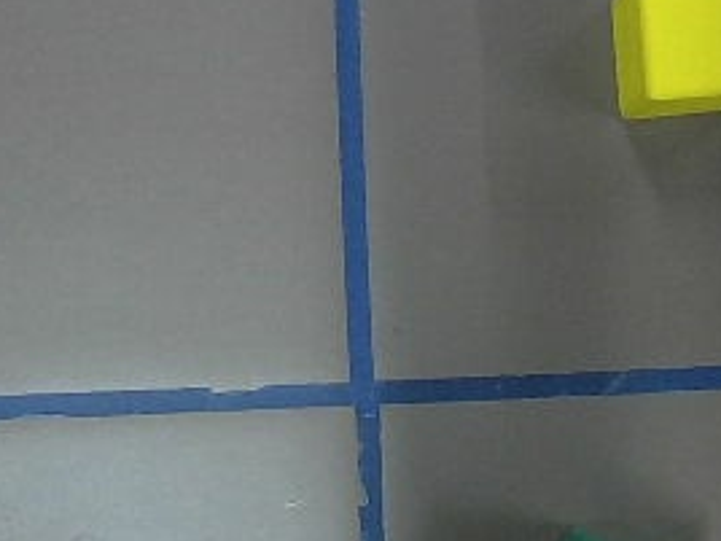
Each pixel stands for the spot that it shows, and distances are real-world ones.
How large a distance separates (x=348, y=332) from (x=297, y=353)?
2.3cm

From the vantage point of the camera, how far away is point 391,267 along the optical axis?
511 millimetres

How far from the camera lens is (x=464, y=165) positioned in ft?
1.68

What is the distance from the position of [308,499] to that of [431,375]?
7.2cm

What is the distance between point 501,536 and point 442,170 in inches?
6.00

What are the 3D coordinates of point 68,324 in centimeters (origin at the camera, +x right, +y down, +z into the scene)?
(-11.8, 2.2, 50.7)

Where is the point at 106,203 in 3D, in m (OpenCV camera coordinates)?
(-0.102, -0.027, 0.509)

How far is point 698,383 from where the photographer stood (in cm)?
51.2

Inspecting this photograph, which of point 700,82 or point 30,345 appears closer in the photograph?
point 700,82

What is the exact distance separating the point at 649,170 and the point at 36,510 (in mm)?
286

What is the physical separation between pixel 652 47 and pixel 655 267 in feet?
0.31

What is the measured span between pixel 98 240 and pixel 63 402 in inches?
2.64

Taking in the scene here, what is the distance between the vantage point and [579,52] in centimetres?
51.5

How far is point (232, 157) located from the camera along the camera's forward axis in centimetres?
51.1

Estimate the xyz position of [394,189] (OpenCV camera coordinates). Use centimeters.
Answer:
(1.4, -3.2, 51.2)

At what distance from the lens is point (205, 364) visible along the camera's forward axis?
1.667ft

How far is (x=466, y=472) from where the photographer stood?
0.51 metres

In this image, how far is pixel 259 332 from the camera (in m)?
0.51

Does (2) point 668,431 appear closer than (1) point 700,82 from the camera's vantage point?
No

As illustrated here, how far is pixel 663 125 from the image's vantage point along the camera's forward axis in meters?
0.52
